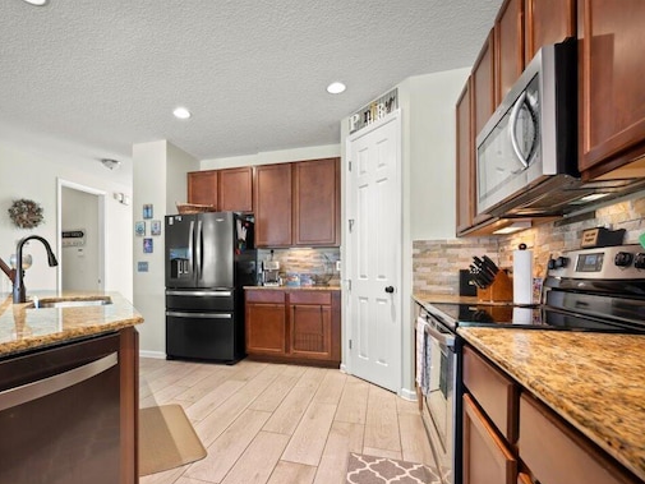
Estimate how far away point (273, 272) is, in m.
4.352
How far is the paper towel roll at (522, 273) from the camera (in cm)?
184.8
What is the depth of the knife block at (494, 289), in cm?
218.8
